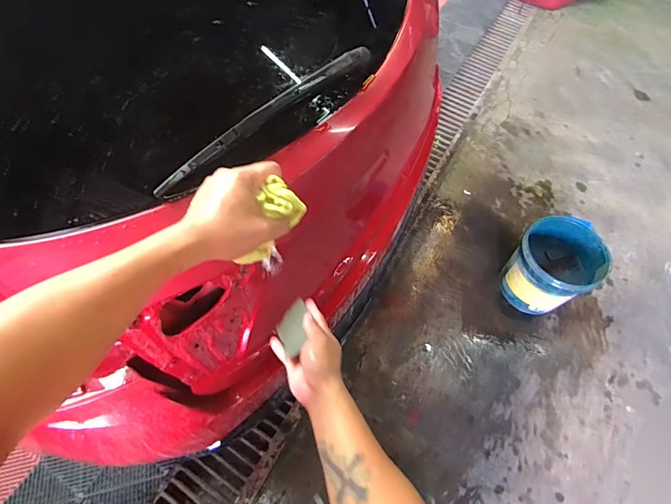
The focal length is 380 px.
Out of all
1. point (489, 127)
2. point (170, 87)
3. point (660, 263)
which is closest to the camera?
point (170, 87)

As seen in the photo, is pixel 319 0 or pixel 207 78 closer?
pixel 207 78

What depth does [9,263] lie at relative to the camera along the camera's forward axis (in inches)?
19.18

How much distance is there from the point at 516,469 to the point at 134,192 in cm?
148.7

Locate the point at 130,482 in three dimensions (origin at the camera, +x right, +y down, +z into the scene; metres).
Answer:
(-0.706, 0.794, 1.312)

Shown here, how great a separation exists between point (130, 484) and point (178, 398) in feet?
2.80

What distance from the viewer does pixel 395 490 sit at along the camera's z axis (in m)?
0.42

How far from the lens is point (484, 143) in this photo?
2182 millimetres

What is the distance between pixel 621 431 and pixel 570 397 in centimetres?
19.1

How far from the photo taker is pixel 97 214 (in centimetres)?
51.3

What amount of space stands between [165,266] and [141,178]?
222 millimetres

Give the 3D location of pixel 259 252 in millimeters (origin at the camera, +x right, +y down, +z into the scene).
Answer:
(-91, 1, 457)

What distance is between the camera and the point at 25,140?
1.615ft

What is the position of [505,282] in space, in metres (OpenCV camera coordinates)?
(0.738, 0.131, 1.647)

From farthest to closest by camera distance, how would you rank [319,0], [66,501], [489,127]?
1. [489,127]
2. [66,501]
3. [319,0]

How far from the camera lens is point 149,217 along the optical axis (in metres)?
0.53

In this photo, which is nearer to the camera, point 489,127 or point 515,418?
point 515,418

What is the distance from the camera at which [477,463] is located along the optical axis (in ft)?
4.40

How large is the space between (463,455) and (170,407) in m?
1.08

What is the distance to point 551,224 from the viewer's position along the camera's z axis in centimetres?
155.5

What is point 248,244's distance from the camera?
0.41 metres

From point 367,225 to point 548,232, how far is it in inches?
39.25

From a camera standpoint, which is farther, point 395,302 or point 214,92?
point 395,302
